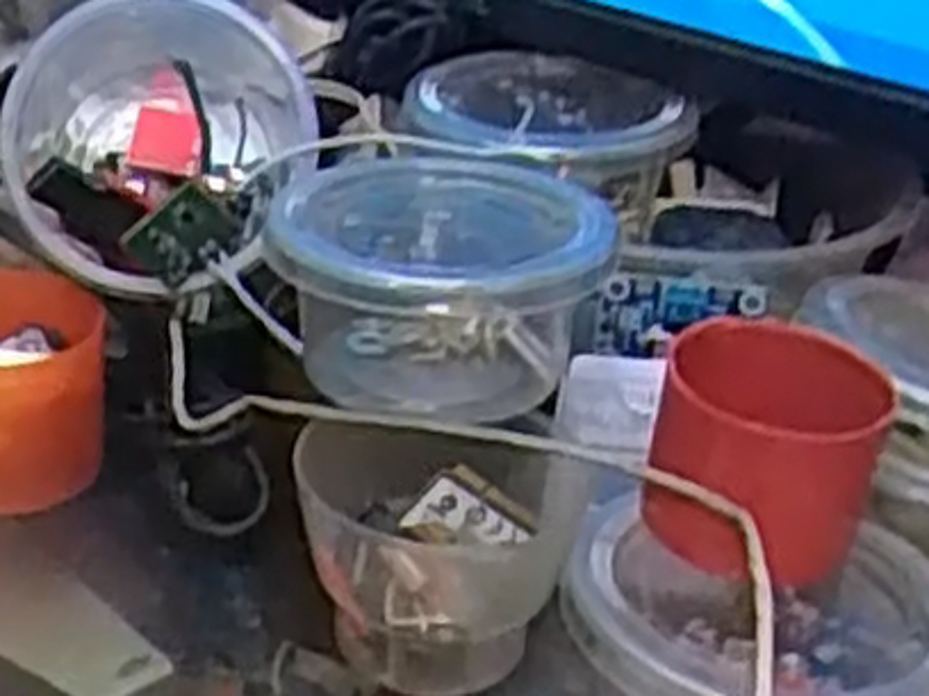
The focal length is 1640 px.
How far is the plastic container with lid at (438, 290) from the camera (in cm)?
39.3
